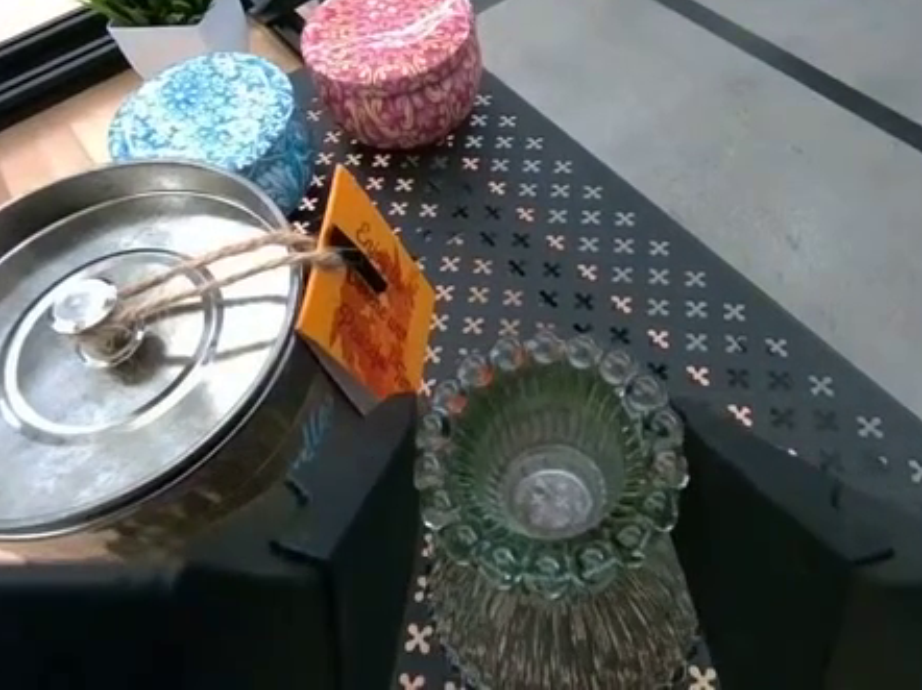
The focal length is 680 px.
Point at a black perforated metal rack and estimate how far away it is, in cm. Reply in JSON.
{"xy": [549, 251], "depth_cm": 22.4}
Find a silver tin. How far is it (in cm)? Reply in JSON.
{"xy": [61, 453], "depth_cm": 10.6}
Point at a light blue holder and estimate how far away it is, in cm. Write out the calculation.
Pixel: (215, 115)
Opposite edges: (134, 91), (309, 146)
Apparent size = sqrt((309 - 134)^2 + (146 - 91)^2) = 183 px
True size: about 6.2 cm
Depth = focal length * true size / apparent size = 680 * 6.2 / 183 = 23.0 cm
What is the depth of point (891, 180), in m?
1.417
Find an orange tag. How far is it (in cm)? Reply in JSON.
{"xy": [364, 326], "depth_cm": 13.0}
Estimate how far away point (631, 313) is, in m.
0.208
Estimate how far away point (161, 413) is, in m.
0.107
